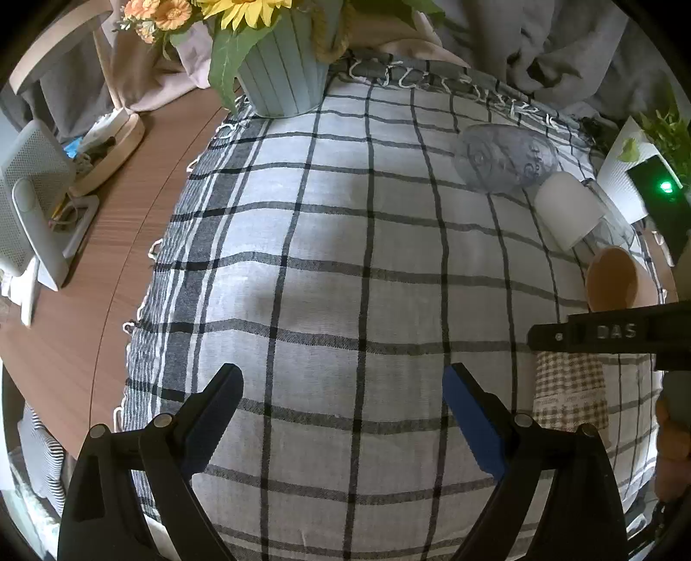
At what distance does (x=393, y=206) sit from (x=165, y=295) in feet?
0.680

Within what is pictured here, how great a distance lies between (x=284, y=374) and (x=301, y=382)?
1.2cm

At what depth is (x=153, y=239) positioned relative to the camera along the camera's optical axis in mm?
211

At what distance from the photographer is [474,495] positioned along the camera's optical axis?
0.438 ft

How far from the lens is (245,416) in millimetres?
156

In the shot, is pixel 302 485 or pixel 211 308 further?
pixel 211 308

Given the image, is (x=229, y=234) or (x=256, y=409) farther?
(x=229, y=234)

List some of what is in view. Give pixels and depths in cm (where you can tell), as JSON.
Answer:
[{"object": "wooden tray", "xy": [112, 151]}, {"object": "fan", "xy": [30, 207]}, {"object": "blue flower pot", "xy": [285, 73], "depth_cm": 20.3}]

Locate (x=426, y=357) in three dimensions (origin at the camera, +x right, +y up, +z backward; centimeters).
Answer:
(5.7, -4.5, -17.2)

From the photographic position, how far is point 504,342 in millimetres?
175

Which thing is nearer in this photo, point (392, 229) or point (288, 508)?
point (288, 508)

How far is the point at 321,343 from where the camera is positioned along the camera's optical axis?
6.89 inches

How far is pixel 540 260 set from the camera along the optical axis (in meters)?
0.201

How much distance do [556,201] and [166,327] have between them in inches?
14.21

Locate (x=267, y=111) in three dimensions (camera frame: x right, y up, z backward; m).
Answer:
(-0.092, 0.221, -0.259)

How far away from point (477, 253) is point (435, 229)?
41 mm

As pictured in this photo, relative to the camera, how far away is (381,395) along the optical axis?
0.163 m

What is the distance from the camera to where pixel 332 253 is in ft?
0.648
